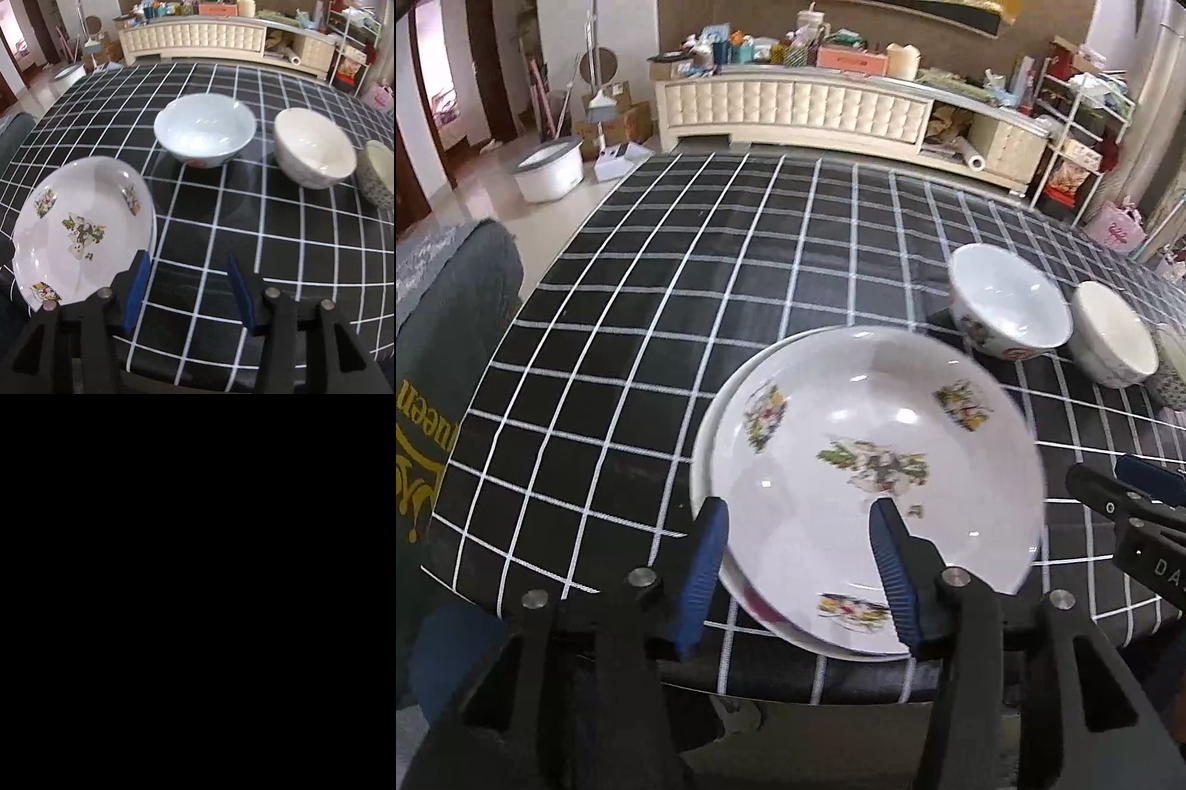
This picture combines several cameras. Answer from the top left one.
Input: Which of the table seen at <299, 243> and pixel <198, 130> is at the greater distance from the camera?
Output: Farther: pixel <198, 130>
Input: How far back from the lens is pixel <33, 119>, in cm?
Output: 50.9 centimeters or so.
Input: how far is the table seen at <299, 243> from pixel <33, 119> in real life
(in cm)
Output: Approximately 88.0 centimeters.
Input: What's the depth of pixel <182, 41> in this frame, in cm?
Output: Looks like 117.8 centimeters.
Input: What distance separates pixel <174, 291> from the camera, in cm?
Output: About 17.3 centimeters.
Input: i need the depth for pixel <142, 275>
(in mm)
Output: Close to 94 millimeters.
